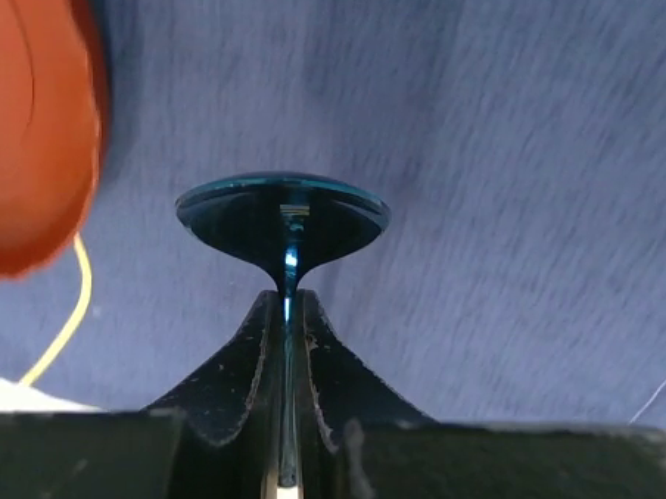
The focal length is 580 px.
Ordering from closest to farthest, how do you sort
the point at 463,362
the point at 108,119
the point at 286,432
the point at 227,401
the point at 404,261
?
the point at 227,401
the point at 286,432
the point at 108,119
the point at 404,261
the point at 463,362

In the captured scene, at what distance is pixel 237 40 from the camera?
0.473ft

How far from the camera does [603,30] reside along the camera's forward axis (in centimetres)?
12.5

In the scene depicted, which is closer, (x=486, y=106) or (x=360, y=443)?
(x=360, y=443)

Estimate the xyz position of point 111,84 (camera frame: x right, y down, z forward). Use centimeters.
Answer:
(-6.4, -4.8, 16.1)

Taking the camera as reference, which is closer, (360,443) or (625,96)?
(360,443)

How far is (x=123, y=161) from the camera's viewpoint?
0.583 feet

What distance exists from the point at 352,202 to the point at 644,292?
0.096m

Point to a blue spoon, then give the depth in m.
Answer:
(282,217), 0.120 m

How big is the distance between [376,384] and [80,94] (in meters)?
0.124

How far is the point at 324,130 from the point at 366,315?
6.9 cm

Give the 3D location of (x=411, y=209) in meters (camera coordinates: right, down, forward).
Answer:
(0.022, -0.011, 0.165)

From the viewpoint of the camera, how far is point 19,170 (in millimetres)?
188

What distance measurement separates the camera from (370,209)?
0.121 meters

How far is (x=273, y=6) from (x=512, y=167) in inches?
2.85

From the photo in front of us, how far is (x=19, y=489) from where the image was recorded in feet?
0.101

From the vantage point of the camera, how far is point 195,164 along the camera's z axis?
0.565 ft

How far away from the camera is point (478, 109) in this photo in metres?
0.142
